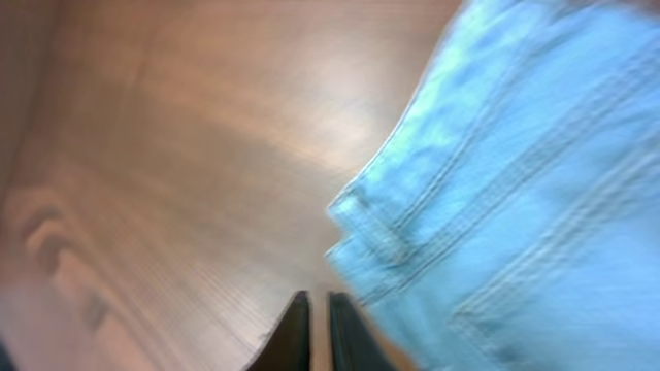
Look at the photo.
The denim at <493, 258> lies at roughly 0.175 metres from the camera.
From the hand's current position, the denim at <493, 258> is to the right.
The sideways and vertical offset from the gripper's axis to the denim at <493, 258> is 0.087 metres right and 0.037 metres down.
